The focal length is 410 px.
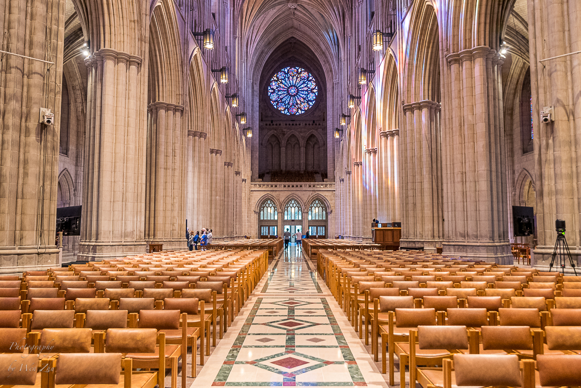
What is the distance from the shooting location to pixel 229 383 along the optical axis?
396cm

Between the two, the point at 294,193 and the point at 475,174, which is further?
the point at 294,193

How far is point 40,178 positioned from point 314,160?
1691 inches

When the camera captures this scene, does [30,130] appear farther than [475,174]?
No

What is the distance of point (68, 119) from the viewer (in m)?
28.5

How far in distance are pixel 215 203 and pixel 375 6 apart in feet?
51.6

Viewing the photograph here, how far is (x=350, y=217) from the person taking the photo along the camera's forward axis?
1401 inches

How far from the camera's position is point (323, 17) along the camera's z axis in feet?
139

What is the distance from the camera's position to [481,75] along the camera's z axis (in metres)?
12.1

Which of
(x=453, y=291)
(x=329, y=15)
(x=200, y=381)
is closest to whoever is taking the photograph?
(x=200, y=381)

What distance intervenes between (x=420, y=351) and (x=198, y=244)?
1816 cm

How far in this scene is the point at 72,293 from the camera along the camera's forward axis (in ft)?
16.2

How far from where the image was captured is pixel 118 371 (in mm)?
2682

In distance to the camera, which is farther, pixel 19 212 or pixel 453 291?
pixel 19 212

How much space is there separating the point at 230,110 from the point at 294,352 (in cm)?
2951

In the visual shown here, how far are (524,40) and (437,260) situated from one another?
21195 millimetres

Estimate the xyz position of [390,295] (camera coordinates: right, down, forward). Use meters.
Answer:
(1.24, 1.27, 5.03)

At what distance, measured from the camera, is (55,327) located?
12.9ft

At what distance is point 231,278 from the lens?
21.7ft

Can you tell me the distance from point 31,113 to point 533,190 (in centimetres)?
2932

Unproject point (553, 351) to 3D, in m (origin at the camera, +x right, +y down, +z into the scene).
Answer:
(2.29, 1.38, 3.53)

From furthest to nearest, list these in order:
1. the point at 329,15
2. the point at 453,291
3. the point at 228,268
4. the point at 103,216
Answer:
the point at 329,15 > the point at 103,216 > the point at 228,268 > the point at 453,291

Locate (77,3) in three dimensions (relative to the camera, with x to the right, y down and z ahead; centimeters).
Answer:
(-674, -602, 1282)
